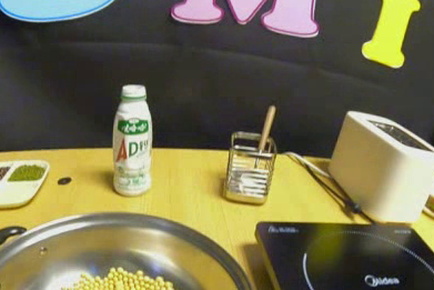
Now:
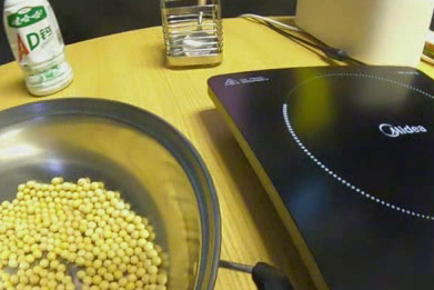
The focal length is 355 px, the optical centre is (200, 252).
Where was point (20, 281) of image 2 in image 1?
out of view
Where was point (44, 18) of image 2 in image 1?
[146, 132]
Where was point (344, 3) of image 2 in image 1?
[369, 161]
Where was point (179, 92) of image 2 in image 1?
[230, 223]
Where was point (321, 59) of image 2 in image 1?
[340, 210]
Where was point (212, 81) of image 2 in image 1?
[259, 226]
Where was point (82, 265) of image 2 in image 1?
out of view
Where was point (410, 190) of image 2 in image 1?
out of view
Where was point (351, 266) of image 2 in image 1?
out of view
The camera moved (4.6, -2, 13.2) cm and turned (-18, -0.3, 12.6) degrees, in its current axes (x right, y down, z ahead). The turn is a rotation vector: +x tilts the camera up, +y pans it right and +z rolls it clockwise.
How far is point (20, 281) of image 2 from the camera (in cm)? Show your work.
In image 1: out of view, so can't triangulate
Depth: about 22.5 cm
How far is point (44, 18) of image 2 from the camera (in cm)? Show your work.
In image 1: (146, 132)
Lens distortion: too large to triangulate
Depth: about 30.3 cm
